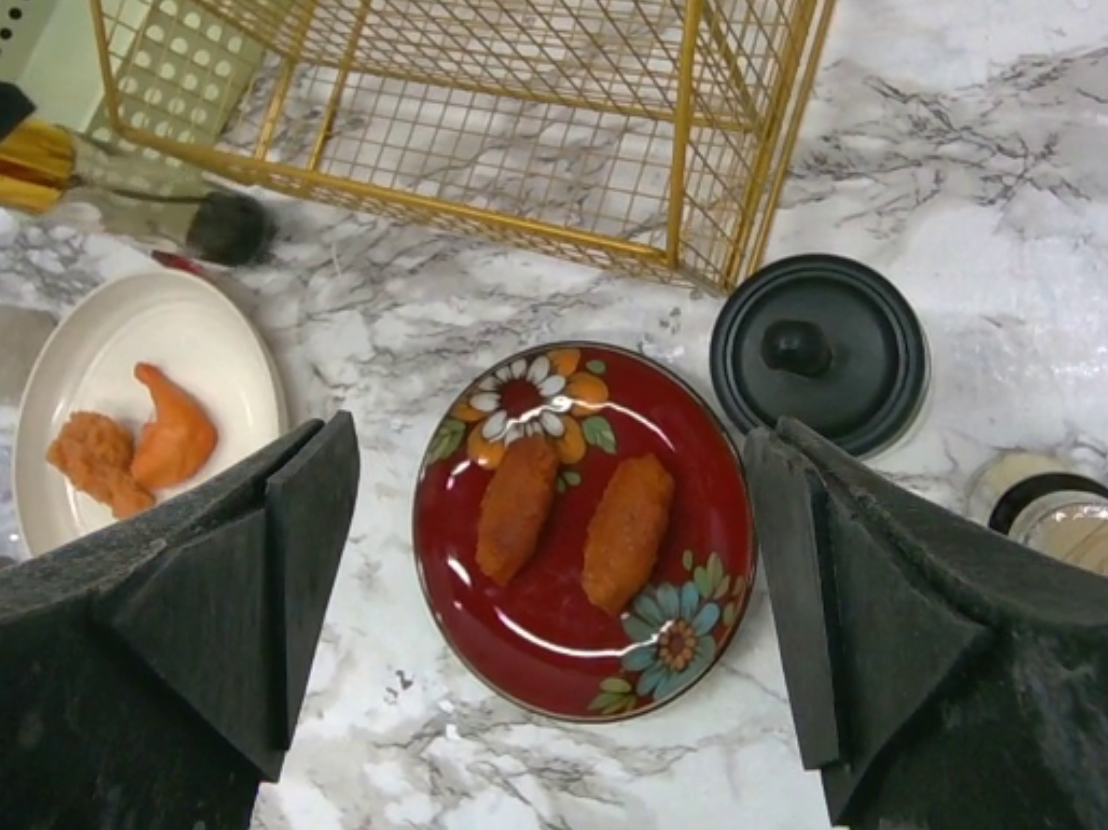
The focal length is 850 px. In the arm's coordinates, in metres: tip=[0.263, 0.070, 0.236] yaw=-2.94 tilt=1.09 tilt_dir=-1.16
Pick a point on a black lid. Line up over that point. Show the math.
Black lid: at (820, 346)
Where the gripper would land: (783, 459)
Gap right in the picture: about 0.036 m
Gap up in the picture: about 0.025 m
Picture right, in the arm's axes = (cos(yaw), sin(yaw)) = (cos(-2.94), sin(-2.94)) = (-0.980, -0.200)
Picture up, in the arm's axes = (-sin(yaw), cos(yaw)) = (0.200, -0.980)
Move = gap right * picture right + gap up * picture up = 0.036 * (-0.980, -0.200) + 0.025 * (0.200, -0.980) = (-0.030, -0.032) m
Goal = tip + move = (0.263, 0.070) + (-0.030, -0.032) = (0.233, 0.038) m
Distance to move = sqrt((-0.030)^2 + (-0.032)^2) = 0.044 m
Lined up before the move (within 0.02 m)? 0.044 >= 0.02, so no
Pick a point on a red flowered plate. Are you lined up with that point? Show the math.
Red flowered plate: at (574, 662)
Where the gripper would land: (783, 459)
Gap right in the picture: about -0.092 m
Gap up in the picture: about -0.084 m
Picture right, in the arm's axes = (cos(yaw), sin(yaw)) = (cos(-2.94), sin(-2.94)) = (-0.980, -0.200)
Picture up, in the arm's axes = (-sin(yaw), cos(yaw)) = (0.200, -0.980)
Move = gap right * picture right + gap up * picture up = -0.092 * (-0.980, -0.200) + (-0.084) * (0.200, -0.980) = (0.073, 0.101) m
Goal = tip + move = (0.263, 0.070) + (0.073, 0.101) = (0.336, 0.171) m
Distance to move = sqrt(0.073^2 + 0.101^2) = 0.125 m
Lined up (within 0.02 m)? 0.125 >= 0.02, so no
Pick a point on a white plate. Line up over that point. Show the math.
White plate: at (173, 320)
Where the gripper would land: (783, 459)
Gap right in the picture: about -0.339 m
Gap up in the picture: about 0.087 m
Picture right, in the arm's axes = (cos(yaw), sin(yaw)) = (cos(-2.94), sin(-2.94)) = (-0.980, -0.200)
Picture up, in the arm's axes = (-sin(yaw), cos(yaw)) = (0.200, -0.980)
Move = gap right * picture right + gap up * picture up = -0.339 * (-0.980, -0.200) + 0.087 * (0.200, -0.980) = (0.350, -0.017) m
Goal = tip + move = (0.263, 0.070) + (0.350, -0.017) = (0.613, 0.053) m
Distance to move = sqrt(0.350^2 + (-0.017)^2) = 0.350 m
Lined up before the move (within 0.02 m)? 0.350 >= 0.02, so no
